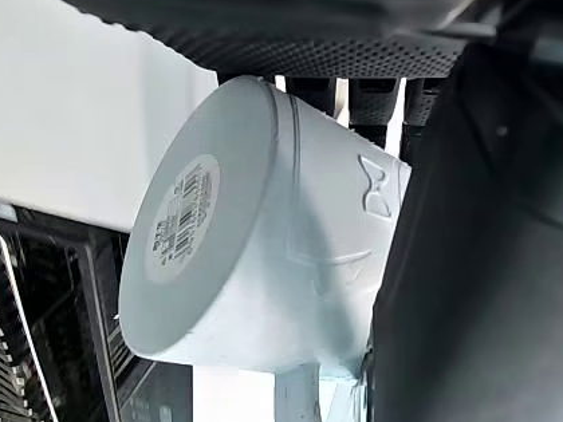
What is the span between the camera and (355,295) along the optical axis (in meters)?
0.084

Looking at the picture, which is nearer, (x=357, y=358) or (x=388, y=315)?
(x=388, y=315)

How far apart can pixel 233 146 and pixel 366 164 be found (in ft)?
0.099

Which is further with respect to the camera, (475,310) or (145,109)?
(145,109)

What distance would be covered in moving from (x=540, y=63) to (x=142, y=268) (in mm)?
98

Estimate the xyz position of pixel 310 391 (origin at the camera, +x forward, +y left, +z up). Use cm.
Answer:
(8.8, -0.7, -3.9)

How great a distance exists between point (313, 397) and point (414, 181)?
0.056m

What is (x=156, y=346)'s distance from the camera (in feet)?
0.293

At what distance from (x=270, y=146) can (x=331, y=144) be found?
0.016 meters

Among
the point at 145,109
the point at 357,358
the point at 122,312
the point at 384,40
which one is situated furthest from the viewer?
the point at 145,109

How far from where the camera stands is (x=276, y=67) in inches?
3.58

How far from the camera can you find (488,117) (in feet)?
0.137

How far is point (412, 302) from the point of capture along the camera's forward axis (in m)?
0.055

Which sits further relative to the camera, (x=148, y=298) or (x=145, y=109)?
(x=145, y=109)

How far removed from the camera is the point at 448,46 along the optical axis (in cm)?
6.7

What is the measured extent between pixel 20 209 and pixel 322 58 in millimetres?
369

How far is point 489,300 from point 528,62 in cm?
2.8

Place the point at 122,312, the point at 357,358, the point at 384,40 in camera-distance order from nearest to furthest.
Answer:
the point at 384,40 < the point at 357,358 < the point at 122,312

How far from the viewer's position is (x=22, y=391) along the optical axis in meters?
0.542

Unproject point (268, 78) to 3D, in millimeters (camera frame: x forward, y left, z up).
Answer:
(99, 3, 33)

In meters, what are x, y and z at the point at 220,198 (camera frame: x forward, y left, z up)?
(0.086, 0.012, 0.003)

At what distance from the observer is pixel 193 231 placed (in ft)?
0.297

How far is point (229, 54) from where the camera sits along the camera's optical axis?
85mm
